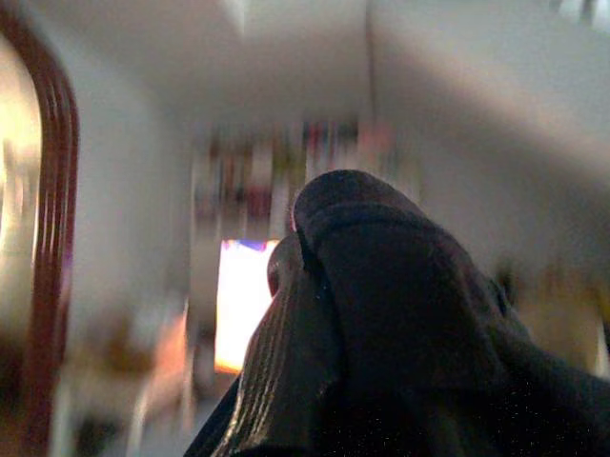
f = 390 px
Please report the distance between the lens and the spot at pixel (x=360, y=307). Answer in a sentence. Its depth is about 0.063 meters.
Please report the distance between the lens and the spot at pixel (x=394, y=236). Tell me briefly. Approximately 0.071 meters.
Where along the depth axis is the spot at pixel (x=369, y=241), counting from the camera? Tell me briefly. 0.071 meters, roughly.
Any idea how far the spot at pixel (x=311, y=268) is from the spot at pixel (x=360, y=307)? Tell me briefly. About 0.013 meters apart.
